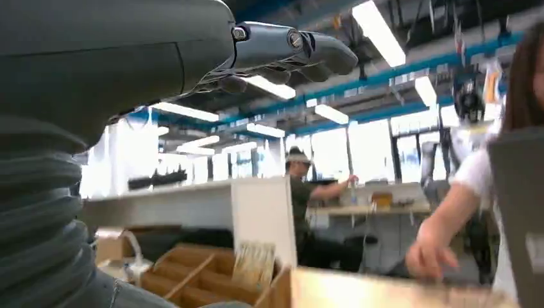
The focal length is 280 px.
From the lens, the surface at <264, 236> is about 0.648 metres away.
